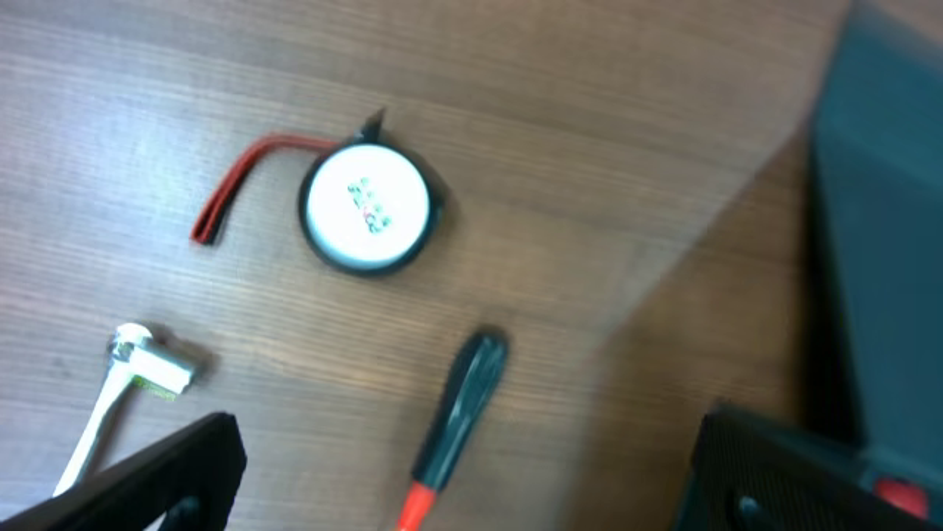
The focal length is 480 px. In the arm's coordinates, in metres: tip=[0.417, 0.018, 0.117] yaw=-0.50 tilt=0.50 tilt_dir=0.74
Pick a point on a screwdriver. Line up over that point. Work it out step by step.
Screwdriver: pixel (476, 370)
Where the gripper would land: (421, 342)
Gap right in the picture ≈ 0.023 m
Gap up in the picture ≈ -0.010 m
Picture right, in the arm's axes = (cos(yaw), sin(yaw)) = (cos(-0.50), sin(-0.50)) = (0.878, -0.479)
Picture up, in the arm's axes = (-sin(yaw), cos(yaw)) = (0.479, 0.878)
Move = gap right × picture right + gap up × picture up = 0.023 × (0.878, -0.479) + (-0.010) × (0.479, 0.878) = (0.015, -0.020) m
Target = tip + move = (0.417, 0.018) + (0.015, -0.020) = (0.432, -0.002) m
Length of the move = √(0.015² + (-0.020)²) = 0.025 m
Lined up before moving (within 0.02 m)? 0.025 ≥ 0.02, so no
